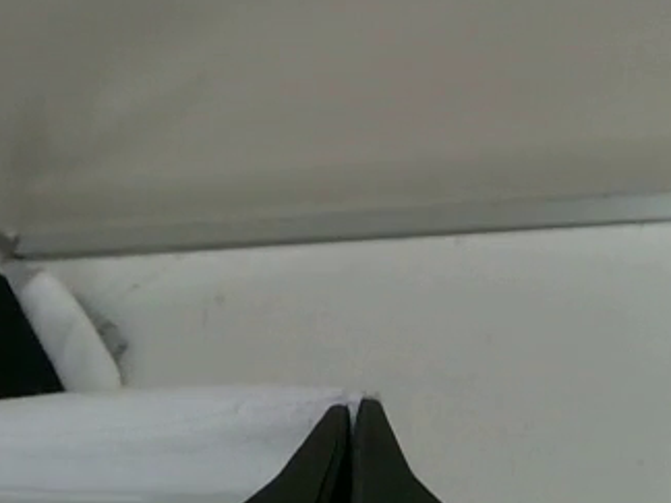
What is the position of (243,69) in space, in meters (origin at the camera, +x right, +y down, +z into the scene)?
(-0.057, -0.113, 0.526)

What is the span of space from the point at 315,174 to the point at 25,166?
0.900ft

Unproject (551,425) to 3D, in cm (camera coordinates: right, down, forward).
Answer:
(14.3, 11.5, 52.3)

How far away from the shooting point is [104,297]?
800 mm

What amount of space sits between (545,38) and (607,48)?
0.033 metres

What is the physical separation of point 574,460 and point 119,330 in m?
0.442

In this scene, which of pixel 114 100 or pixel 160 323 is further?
pixel 160 323

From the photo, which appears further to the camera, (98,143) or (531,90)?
(98,143)

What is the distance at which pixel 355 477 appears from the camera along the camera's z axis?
10.9cm

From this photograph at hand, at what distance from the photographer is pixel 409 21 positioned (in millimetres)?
450

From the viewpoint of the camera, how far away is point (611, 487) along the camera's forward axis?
48.5 cm

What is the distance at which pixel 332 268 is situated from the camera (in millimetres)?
678

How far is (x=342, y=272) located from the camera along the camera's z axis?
2.199ft

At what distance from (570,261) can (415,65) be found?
0.625 ft

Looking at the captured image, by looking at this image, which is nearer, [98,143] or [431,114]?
[431,114]

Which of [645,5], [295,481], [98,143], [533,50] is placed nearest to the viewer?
[295,481]

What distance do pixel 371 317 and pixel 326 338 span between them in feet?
0.135

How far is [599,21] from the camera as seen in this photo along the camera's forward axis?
1.369 ft

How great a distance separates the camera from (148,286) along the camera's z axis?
2.547 ft

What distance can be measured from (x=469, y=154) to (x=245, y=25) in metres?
0.172

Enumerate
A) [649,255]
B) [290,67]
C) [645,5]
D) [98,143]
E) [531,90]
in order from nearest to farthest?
[645,5]
[531,90]
[290,67]
[649,255]
[98,143]

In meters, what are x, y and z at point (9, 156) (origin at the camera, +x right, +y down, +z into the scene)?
(-0.279, -0.080, 0.722)

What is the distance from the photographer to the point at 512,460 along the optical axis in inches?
20.64
